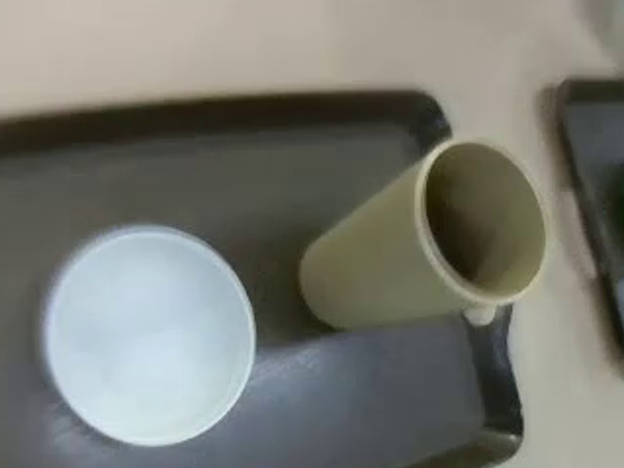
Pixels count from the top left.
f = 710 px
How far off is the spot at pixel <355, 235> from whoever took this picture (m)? 0.412m.
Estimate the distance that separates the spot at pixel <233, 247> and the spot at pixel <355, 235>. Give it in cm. The distance is about 10.7cm.
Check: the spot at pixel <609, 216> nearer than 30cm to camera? No.
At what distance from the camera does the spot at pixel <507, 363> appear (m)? The camera is 0.559m from the spot at pixel <507, 363>.
